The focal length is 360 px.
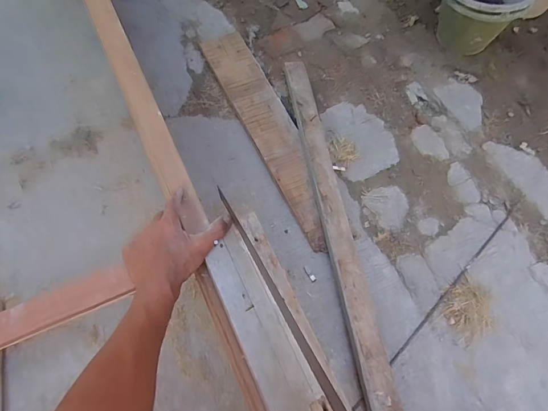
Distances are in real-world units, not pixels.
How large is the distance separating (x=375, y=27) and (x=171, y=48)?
61.5 centimetres

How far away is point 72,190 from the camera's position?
2.705ft

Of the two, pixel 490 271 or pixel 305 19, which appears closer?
pixel 490 271

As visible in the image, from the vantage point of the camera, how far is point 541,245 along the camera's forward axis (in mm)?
835

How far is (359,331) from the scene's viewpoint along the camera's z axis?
27.41 inches

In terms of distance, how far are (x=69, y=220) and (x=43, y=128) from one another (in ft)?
0.848

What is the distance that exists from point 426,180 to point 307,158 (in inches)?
12.03

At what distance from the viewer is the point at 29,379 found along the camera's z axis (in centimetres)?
65.5

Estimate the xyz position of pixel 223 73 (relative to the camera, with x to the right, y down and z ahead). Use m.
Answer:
(-0.136, -0.359, 0.962)

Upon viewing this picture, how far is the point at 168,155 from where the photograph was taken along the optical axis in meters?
0.601

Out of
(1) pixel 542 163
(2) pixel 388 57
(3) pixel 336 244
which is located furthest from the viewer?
(2) pixel 388 57

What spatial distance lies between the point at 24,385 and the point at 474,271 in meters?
0.931

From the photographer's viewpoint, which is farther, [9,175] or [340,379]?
[9,175]

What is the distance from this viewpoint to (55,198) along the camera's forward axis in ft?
2.686

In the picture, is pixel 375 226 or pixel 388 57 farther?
pixel 388 57

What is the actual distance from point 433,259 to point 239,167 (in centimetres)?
50.8

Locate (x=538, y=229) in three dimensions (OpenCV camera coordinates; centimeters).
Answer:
(63.2, 5.8, 85.0)

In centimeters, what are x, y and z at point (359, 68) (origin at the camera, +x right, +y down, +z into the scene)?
(24.7, -39.4, 102.2)

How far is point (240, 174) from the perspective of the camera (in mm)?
890

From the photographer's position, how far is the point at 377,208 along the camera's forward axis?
851 mm

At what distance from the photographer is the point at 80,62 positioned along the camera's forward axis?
37.10 inches

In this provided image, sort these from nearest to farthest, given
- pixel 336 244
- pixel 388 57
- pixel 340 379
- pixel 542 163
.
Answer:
pixel 340 379 < pixel 336 244 < pixel 542 163 < pixel 388 57

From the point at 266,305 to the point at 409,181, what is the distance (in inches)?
22.11
